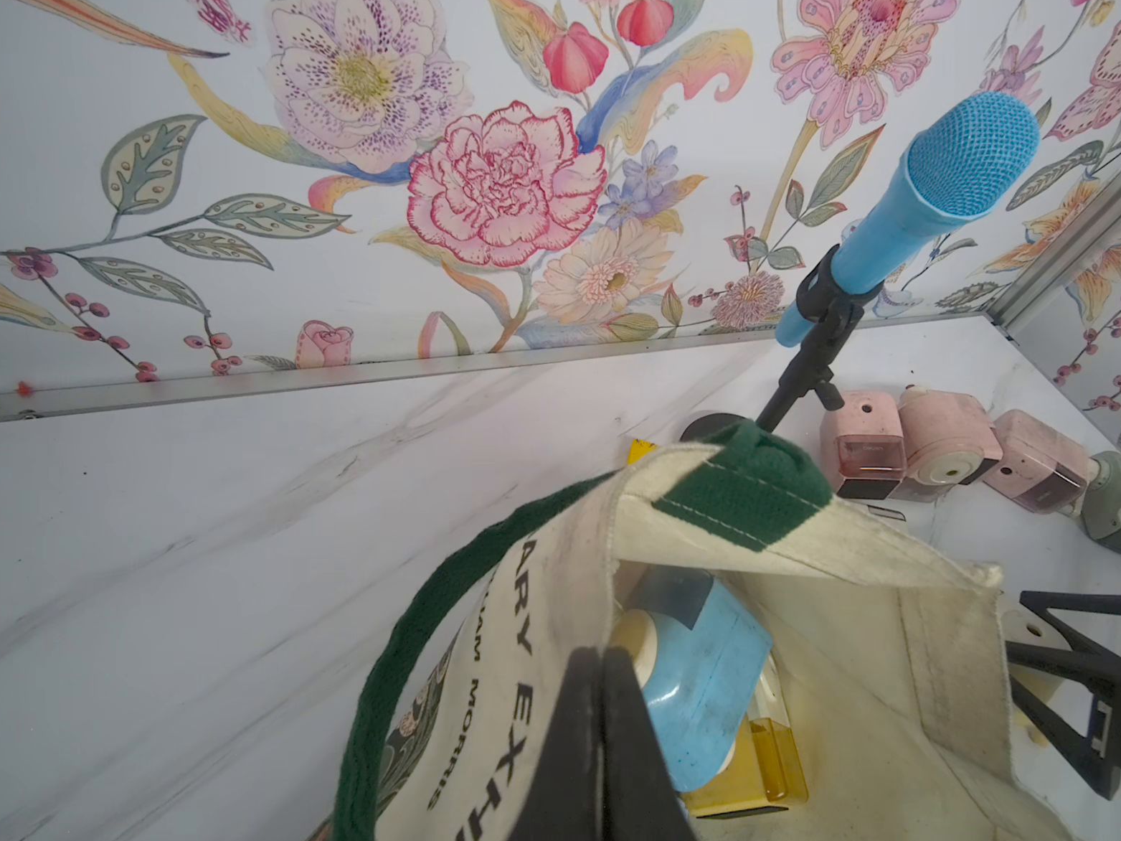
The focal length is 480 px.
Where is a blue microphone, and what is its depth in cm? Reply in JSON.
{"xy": [965, 159], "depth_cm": 20.9}
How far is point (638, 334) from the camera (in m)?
0.544
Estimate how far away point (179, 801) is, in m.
0.257
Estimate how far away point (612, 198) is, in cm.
40.9
